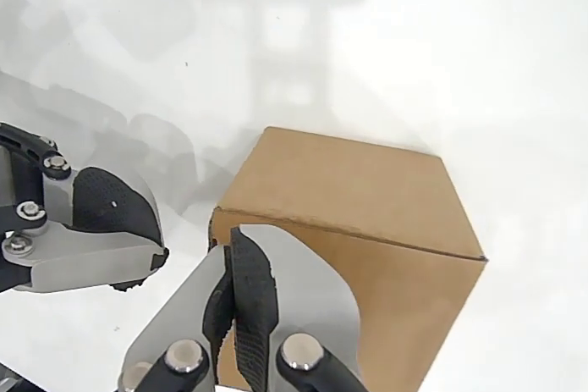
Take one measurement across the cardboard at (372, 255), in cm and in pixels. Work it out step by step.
Actual size ≈ 8.6 cm
Edge pixels: (239, 169), (459, 311)
Size in pixels = √((459 − 239)² + (311 − 169)²) = 262 px
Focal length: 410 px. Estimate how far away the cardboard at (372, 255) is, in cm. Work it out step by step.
Distance from the camera = focal length × actual size ÷ size in pixels = 410 × 8.6 ÷ 262 = 13.5 cm
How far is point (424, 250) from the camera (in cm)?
11.9
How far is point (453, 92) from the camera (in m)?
0.166
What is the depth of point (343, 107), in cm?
17.8
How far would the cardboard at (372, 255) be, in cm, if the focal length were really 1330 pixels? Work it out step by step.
Distance from the camera = focal length × actual size ÷ size in pixels = 1330 × 8.6 ÷ 262 = 43.7 cm
